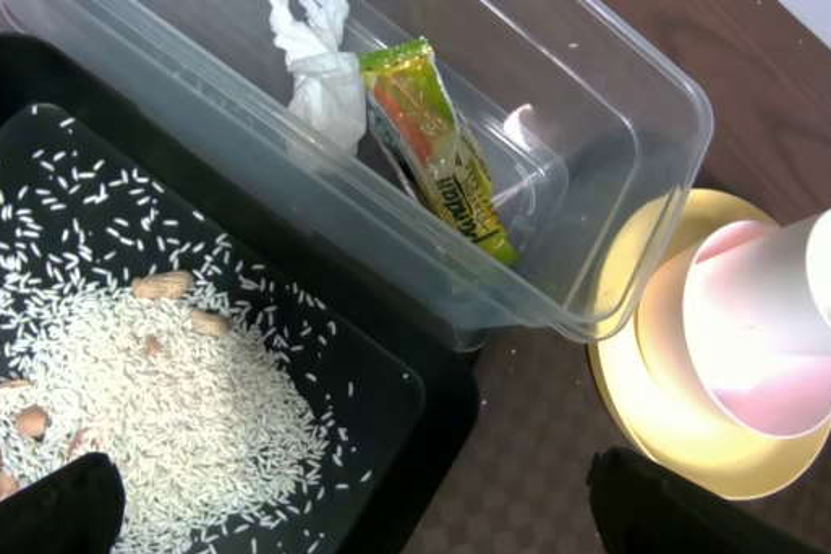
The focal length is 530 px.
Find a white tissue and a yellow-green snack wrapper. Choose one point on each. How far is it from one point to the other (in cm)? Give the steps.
White tissue: at (328, 102), depth ≈ 25.1 cm
Yellow-green snack wrapper: at (425, 136), depth ≈ 27.7 cm
Difference across the image ≈ 5.1 cm
Depth difference = 27.7 - 25.1 = 2.6 cm
Distance = sqrt(difference across the image^2 + depth difference^2) = sqrt(5.1^2 + 2.6^2) = 5.7 cm
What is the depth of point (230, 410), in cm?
25.0
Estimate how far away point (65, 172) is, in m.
0.248
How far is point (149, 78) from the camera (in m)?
0.209
